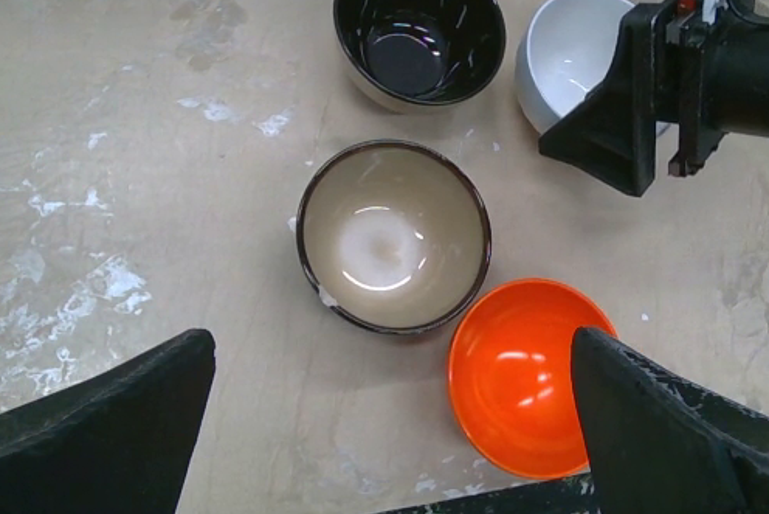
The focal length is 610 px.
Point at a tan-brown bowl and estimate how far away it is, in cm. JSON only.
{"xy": [394, 241], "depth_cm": 38.8}
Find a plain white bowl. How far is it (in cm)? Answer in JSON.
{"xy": [569, 39], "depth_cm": 43.3}
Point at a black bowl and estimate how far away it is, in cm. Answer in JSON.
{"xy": [419, 20], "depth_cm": 42.3}
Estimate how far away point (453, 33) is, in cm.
41.8
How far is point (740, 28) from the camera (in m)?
0.29
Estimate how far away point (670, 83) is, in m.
0.30
